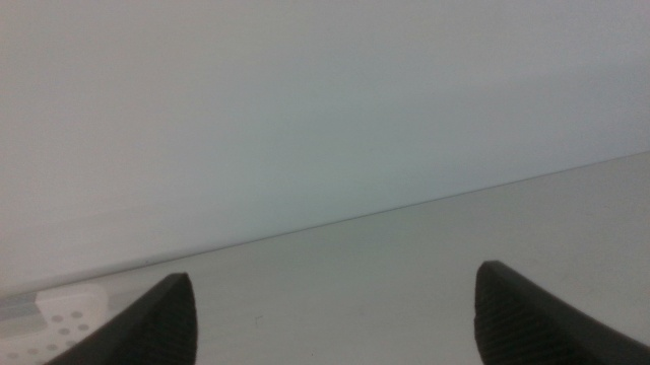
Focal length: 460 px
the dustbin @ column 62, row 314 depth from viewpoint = 44.7 cm
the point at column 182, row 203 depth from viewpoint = 58.6 cm
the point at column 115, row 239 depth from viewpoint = 58.6 cm
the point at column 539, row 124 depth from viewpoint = 69.1 cm
